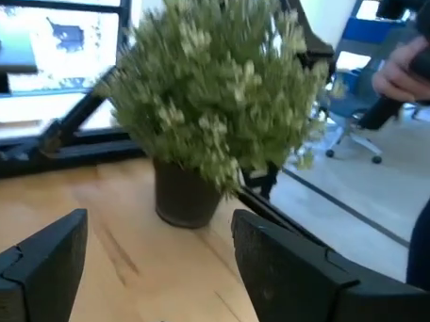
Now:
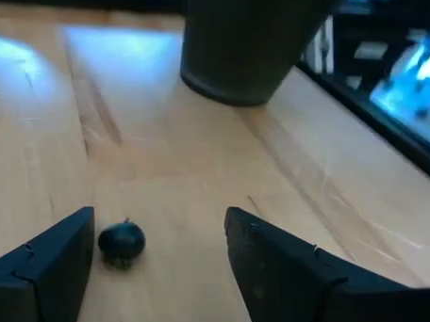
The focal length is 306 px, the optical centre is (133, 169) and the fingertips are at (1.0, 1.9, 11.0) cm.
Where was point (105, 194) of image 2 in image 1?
[143, 310]
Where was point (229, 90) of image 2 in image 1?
[187, 220]
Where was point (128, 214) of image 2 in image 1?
[160, 319]
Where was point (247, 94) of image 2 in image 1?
[198, 220]
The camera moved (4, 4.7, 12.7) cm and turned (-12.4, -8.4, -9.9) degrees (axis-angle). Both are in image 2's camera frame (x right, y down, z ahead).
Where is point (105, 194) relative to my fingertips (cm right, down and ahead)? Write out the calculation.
Match in image 1: (143, 310)
Lens distortion: small
With the camera's turn undone = (143, 310) rotated by (12.4, 8.4, 9.9) degrees = (168, 240)
Disparity in x = 168 − 105 = 63 px
Pixels from centre = 168 − 133 = 35 px
Depth = (focal length × move right − pixels from centre × move ahead) / disparity = (306 × 4 − 35 × 12.7) / 63 = (1224 − 444.5) / 63 = 779.5 / 63 = 12.4 cm
Right of the camera = (x − centre x) × depth / focal length = (105 − 133) × 12.4 / 306 = -1.1 cm
Down from the camera = (y − centre y) × depth / focal length = (194 − 169) × 12.4 / 306 = 1.0 cm
From the fingertips = (right, down, depth) − fingertips = (-1.1, 1.0, 12.4) − (1.0, 1.9, 11.0) = (-2.1, -0.9, 1.4) cm
Would closing now pinch that exact spot? no
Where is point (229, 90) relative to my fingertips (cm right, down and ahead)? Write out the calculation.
Match in image 1: (187, 220)
Lens distortion: small
With the camera's turn undone = (187, 220) rotated by (12.4, 8.4, 9.9) degrees = (229, 167)
Disparity in y = 167 − 90 = 77 px
Pixels from centre = 167 − 169 = -2 px
Depth = (focal length × move down − pixels from centre × move ahead) / disparity = (306 × 4.7 − (-2) × 12.7) / 77 = (1438.2 − (-25.4)) / 77 = 1463.6 / 77 = 19.0 cm
Right of the camera = (x − centre x) × depth / focal length = (229 − 133) × 19.0 / 306 = 6.0 cm
Down from the camera = (y − centre y) × depth / focal length = (90 − 169) × 19.0 / 306 = -4.9 cm
From the fingertips = (right, down, depth) − fingertips = (6.0, -4.9, 19.0) − (1.0, 1.9, 11.0) = (5.0, -6.8, 8.0) cm
Would closing now pinch that exact spot? no
